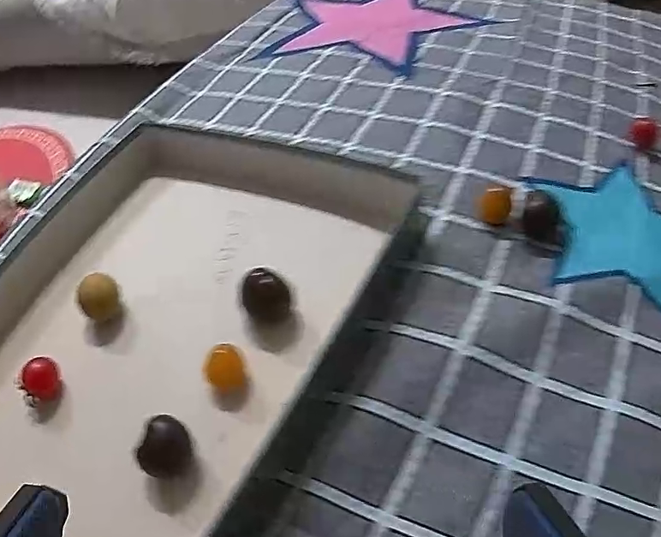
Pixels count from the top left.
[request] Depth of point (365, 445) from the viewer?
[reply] 21.7 cm
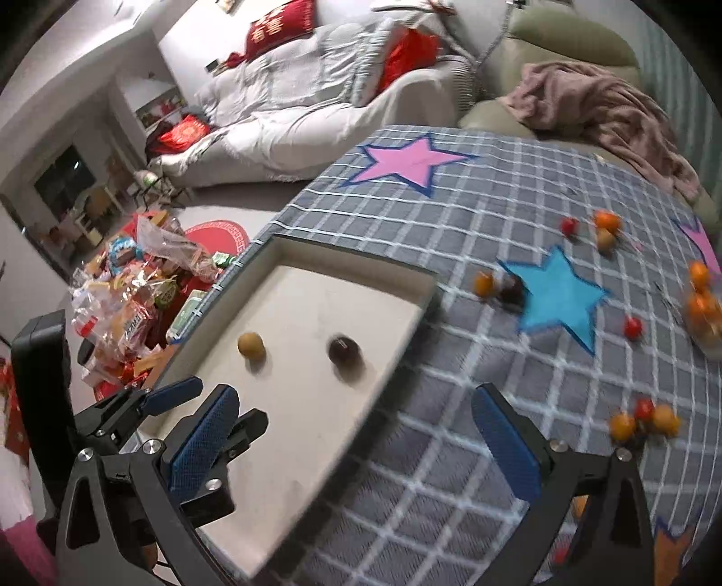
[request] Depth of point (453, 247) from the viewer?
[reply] 28.1 cm
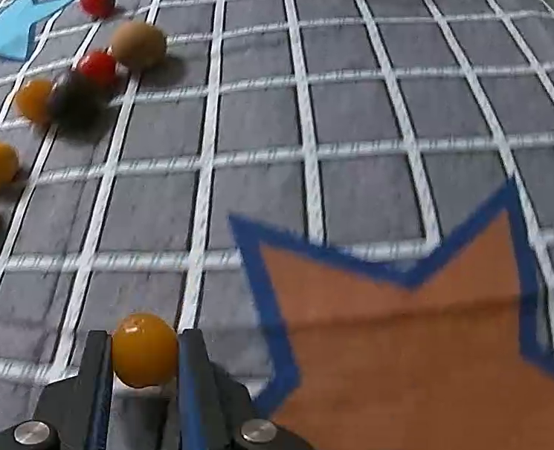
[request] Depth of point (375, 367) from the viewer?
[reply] 12.3 cm
